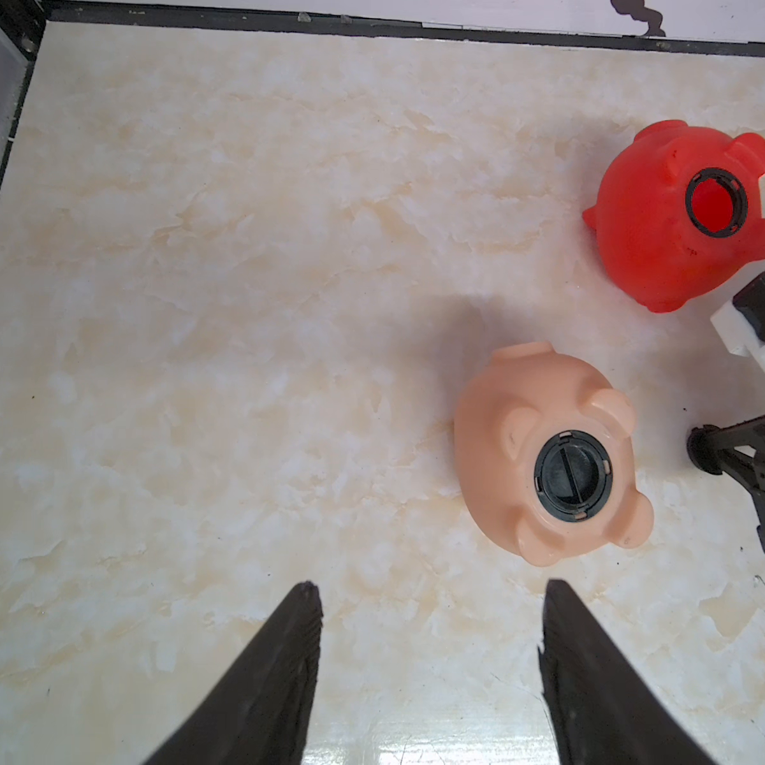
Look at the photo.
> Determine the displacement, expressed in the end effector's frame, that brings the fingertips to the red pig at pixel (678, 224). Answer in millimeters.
160 mm right, 40 mm up, 220 mm forward
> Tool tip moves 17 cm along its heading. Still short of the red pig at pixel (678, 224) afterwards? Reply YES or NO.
YES
